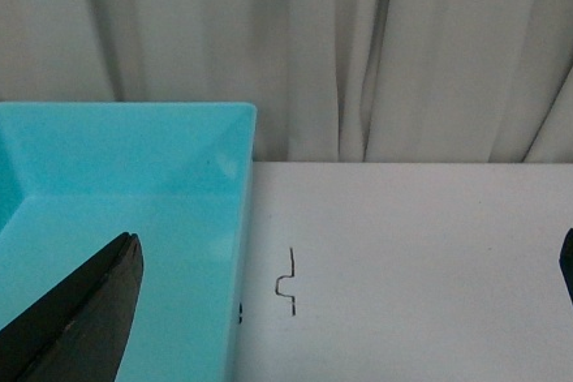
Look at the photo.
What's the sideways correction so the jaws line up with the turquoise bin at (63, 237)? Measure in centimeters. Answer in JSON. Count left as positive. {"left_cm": 21.7}
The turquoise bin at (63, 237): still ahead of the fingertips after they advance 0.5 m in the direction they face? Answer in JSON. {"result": false}
